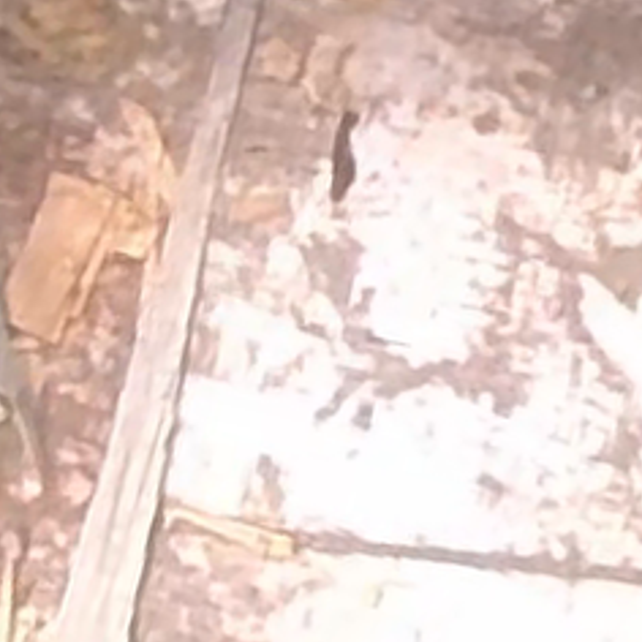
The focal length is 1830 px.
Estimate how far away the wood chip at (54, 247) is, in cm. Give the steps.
Opposite edges: (93, 181), (27, 338)
True size ≈ 3.7 cm
Size in pixels = √((93 − 27)² + (338 − 181)²) = 170 px
Depth = focal length × true size / size in pixels = 1830 × 3.7 / 170 = 39.8 cm
